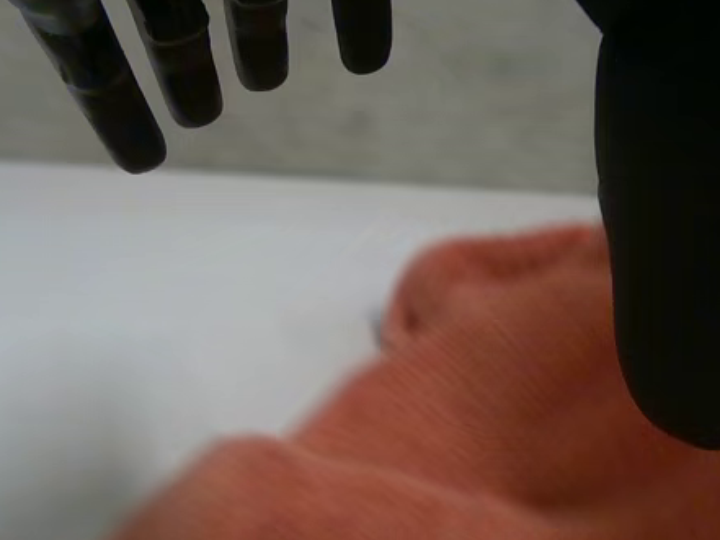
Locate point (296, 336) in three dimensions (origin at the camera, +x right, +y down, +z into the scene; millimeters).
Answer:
(-46, 49, 468)

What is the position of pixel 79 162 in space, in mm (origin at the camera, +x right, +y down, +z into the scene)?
(-279, -107, 652)

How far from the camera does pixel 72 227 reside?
521mm

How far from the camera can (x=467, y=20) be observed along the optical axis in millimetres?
770

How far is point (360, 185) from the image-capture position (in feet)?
2.567

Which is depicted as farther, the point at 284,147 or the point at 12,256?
the point at 284,147

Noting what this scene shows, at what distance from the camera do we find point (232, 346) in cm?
43.9

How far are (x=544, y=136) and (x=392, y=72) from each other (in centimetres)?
25.8

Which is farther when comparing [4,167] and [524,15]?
[524,15]

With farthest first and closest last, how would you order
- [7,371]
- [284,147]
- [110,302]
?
[284,147] > [110,302] > [7,371]

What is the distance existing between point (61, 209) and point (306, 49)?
12.29 inches

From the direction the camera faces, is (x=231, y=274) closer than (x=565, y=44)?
Yes

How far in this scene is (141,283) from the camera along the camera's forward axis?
18.43 inches

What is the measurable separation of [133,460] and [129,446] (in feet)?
0.034

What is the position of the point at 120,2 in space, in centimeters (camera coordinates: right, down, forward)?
(-22.4, -25.0, 61.5)

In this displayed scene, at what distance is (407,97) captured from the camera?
0.777 meters

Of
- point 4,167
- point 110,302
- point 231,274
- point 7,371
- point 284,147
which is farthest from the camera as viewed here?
point 284,147

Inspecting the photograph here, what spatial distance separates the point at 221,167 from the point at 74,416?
16.26 inches

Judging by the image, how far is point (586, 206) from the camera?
92.6 centimetres

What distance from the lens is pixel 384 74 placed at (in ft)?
2.471

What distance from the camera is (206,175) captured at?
2.284 ft

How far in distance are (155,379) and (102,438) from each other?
2.19 inches

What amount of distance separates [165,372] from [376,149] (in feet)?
1.519
